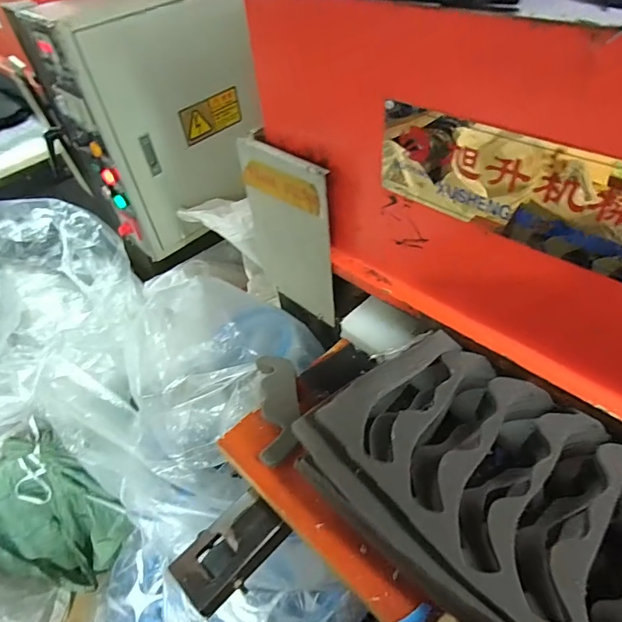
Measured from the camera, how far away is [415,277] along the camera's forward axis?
575 mm

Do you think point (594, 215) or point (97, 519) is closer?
point (594, 215)

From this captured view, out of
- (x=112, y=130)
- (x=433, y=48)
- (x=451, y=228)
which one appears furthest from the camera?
(x=112, y=130)

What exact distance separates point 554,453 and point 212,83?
92.4 cm

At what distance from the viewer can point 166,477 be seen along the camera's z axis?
0.655 m

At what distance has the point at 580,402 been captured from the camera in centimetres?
47.2

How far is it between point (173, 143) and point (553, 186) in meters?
0.792

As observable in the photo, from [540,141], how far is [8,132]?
4.602 ft

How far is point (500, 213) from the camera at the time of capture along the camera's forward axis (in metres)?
0.432

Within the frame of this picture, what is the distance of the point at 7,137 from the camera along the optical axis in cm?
121.1

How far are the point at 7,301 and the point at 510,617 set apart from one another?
119.7cm

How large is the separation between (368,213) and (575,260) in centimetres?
25.8

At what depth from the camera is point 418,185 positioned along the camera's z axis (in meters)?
0.485

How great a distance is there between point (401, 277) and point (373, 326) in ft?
0.302

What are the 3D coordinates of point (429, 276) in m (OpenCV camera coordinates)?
(0.152, -0.044, 0.558)

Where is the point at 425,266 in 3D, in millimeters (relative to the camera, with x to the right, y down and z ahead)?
(145, -57, 554)

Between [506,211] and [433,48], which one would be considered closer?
[433,48]

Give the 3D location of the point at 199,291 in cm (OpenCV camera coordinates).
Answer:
(-18.6, -3.2, 72.5)

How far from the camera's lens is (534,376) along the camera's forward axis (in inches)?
19.71

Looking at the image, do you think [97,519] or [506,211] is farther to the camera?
[97,519]

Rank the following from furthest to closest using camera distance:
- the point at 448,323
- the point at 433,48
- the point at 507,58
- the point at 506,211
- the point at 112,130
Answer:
the point at 112,130
the point at 448,323
the point at 506,211
the point at 433,48
the point at 507,58

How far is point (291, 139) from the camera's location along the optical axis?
0.595 metres

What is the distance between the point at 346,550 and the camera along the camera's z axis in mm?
461
